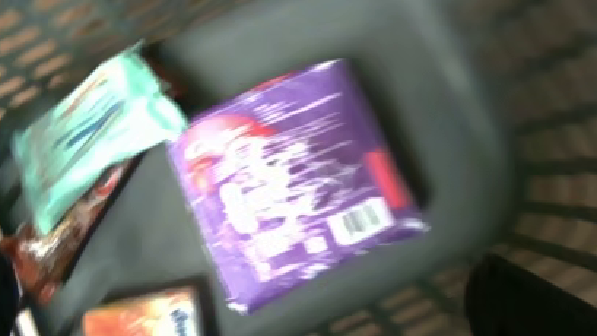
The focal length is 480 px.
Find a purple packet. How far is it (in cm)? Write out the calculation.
Location: (292, 177)
Endpoints: (199, 224), (383, 137)
Span in pixels = √((383 − 199)² + (224 − 137)²) = 204 px
Physical span ≈ 12.5 cm
Depth = focal length × physical span / span in pixels = 480 × 12.5 / 204 = 29.4 cm
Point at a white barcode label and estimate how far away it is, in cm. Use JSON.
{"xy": [359, 225], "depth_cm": 28.2}
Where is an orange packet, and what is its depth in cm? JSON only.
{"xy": [145, 330], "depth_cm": 30.7}
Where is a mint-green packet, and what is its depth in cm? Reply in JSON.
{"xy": [94, 133], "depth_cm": 30.1}
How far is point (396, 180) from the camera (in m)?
0.289
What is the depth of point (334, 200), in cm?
28.4
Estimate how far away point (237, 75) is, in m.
0.357
